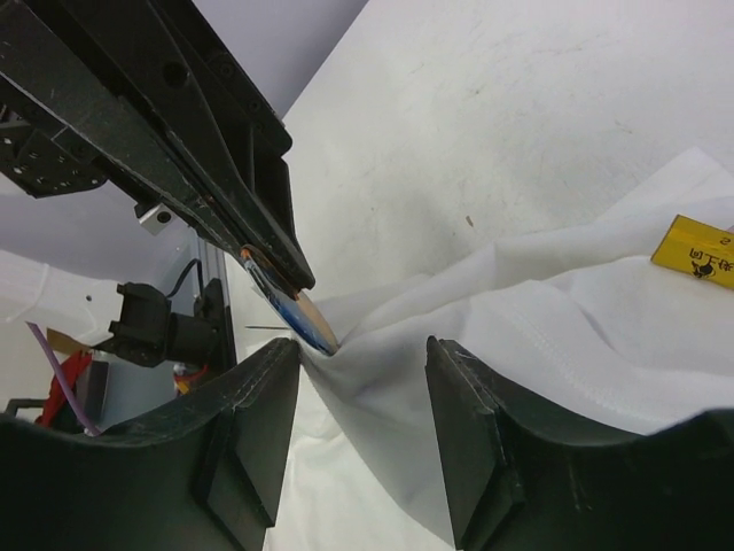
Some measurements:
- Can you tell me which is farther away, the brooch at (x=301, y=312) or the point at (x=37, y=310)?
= point at (x=37, y=310)
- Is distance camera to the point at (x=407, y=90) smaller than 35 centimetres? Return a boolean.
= false
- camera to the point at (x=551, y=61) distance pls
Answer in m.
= 0.346
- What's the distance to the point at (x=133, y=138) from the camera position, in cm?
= 14.7
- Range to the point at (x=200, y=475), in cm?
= 7.0
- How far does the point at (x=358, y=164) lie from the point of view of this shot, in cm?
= 49.9
